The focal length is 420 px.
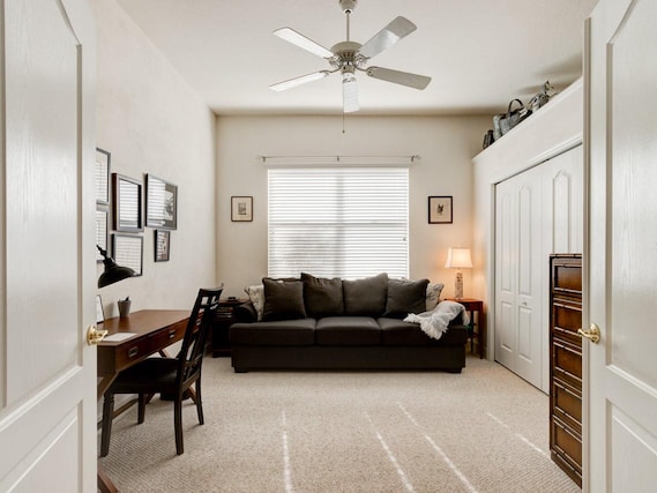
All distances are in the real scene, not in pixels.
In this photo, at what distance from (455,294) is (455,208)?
3.52 ft

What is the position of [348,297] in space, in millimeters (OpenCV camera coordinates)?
(224, 573, 4753)

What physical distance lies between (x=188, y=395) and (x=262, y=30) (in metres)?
2.72

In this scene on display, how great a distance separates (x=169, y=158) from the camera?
12.6 ft

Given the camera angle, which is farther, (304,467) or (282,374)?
(282,374)

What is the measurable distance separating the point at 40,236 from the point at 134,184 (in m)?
2.43

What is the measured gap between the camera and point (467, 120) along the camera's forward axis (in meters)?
5.18

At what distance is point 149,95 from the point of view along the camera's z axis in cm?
342

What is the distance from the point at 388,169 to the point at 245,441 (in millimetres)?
3619

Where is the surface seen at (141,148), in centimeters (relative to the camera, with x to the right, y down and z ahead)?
(-144, -76, 331)

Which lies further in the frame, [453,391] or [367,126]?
[367,126]

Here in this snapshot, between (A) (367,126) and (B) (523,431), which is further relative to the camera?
(A) (367,126)

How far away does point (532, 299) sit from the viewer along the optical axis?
12.0 ft

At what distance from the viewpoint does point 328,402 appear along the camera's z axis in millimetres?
3285

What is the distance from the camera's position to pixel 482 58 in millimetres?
3575

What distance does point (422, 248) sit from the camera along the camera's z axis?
5.21 metres

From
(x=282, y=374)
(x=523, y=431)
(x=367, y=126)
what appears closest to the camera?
(x=523, y=431)

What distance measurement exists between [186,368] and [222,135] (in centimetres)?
346

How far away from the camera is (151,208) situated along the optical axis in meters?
3.49

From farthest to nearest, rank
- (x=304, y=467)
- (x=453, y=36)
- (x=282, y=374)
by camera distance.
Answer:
1. (x=282, y=374)
2. (x=453, y=36)
3. (x=304, y=467)

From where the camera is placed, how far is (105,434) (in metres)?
2.45

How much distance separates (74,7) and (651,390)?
1.78m

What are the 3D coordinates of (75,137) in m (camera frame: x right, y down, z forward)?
(-0.68, -0.29, 1.16)
